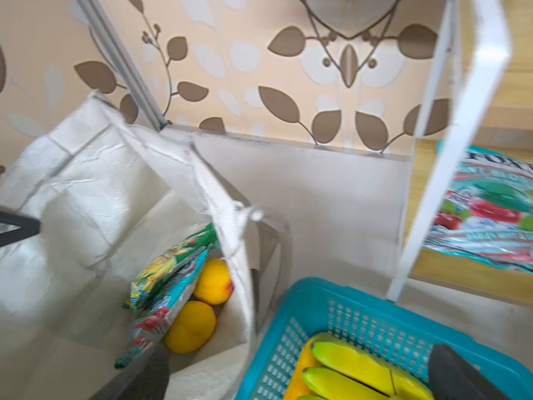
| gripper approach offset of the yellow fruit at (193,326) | 8.2 inches |
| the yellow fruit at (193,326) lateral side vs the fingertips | left |
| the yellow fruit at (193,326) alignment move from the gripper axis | left by 5.8 inches, then down by 8.8 inches |
